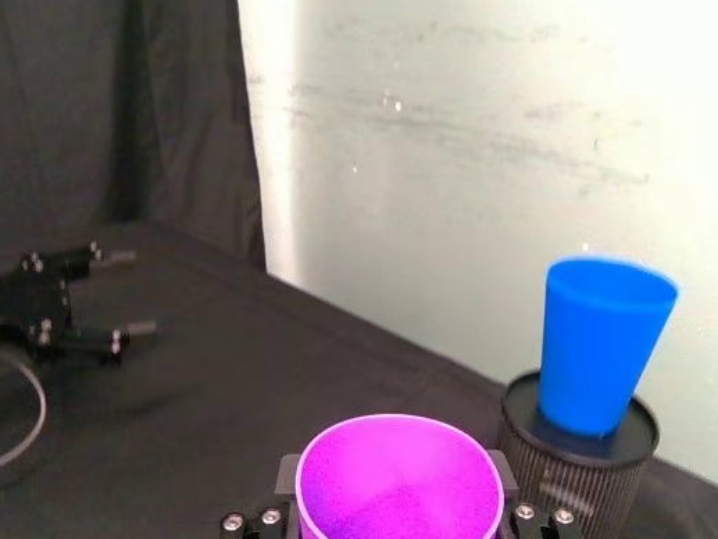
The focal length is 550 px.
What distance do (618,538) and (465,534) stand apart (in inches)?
8.36

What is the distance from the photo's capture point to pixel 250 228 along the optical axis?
1023 mm

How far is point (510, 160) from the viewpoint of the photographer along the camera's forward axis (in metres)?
0.753

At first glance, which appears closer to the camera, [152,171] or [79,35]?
[79,35]

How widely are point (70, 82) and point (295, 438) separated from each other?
0.623 meters

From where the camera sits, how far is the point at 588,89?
0.662 meters

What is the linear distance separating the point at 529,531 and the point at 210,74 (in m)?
0.913

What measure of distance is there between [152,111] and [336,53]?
31.1 cm

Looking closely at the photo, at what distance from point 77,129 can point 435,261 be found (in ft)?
1.869

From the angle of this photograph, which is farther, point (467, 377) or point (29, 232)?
point (29, 232)

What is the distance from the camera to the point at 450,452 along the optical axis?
6.08 inches

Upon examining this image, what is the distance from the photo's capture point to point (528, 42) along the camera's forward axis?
694mm

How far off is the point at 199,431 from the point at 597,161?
1.816 feet

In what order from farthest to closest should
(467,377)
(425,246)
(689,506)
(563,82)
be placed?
(425,246), (563,82), (467,377), (689,506)

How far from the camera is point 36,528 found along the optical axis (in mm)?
329

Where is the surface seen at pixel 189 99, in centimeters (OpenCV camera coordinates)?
(-27.9, -27.9, 90.7)

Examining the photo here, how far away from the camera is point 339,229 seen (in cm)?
101.8

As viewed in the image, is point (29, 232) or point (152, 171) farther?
point (152, 171)

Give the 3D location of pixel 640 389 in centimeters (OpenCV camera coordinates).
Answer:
(37.4, 16.0, 71.9)

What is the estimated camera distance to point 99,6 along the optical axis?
2.477 ft

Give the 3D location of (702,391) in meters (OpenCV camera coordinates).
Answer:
(0.423, 0.150, 0.668)

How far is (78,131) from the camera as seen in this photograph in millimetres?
784

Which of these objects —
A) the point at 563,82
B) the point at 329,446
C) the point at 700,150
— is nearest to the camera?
the point at 329,446
